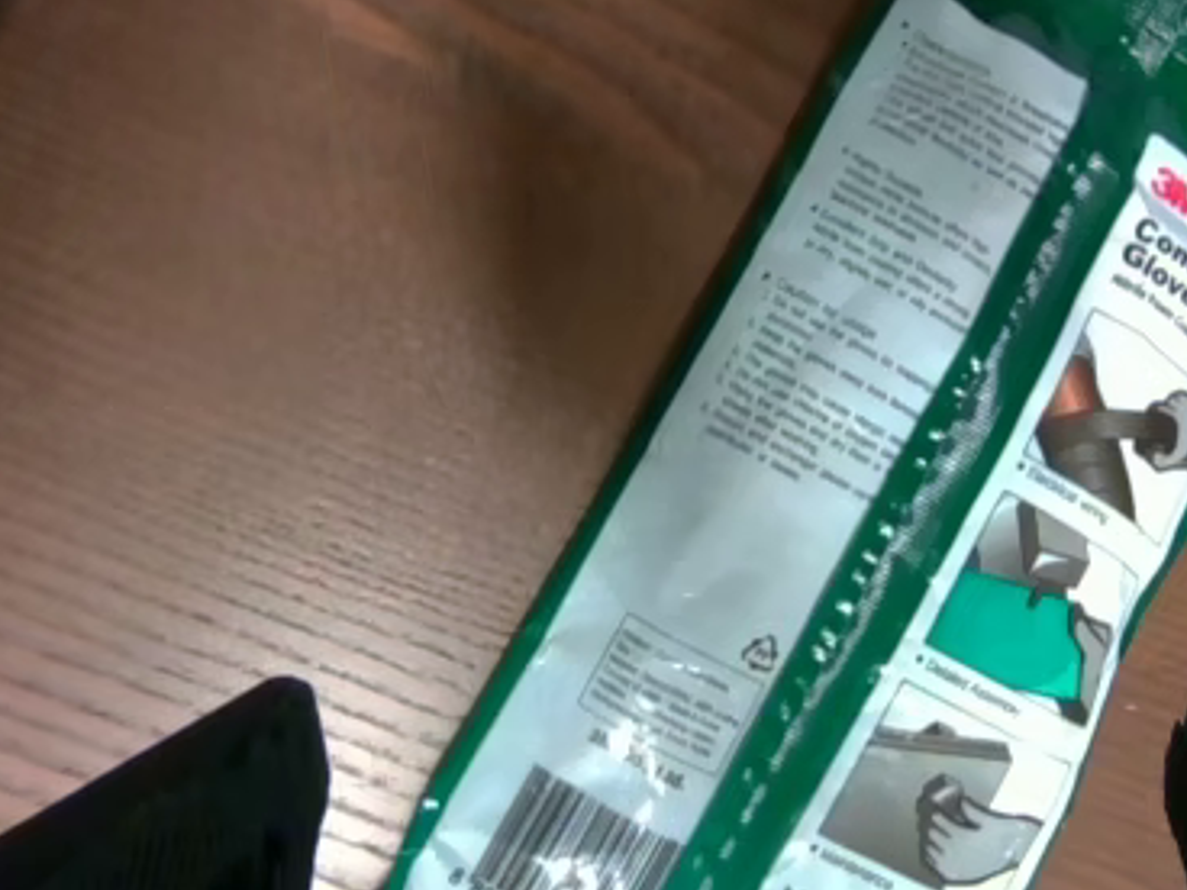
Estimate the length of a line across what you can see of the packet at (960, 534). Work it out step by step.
Actual size ≈ 12.3 cm
Edges: (670, 373), (1132, 630)
Size in pixels = √((1132 - 670)² + (630 - 373)²) = 529 px
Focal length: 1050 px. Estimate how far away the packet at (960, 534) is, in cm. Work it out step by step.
Depth = focal length · actual size / size in pixels = 1050 · 12.3 / 529 = 24.4 cm
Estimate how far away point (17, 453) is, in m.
0.214
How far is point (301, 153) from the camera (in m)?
0.225
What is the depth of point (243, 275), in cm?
22.2
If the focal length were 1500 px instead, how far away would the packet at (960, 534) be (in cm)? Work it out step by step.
Depth = focal length · actual size / size in pixels = 1500 · 12.3 / 529 = 34.9 cm
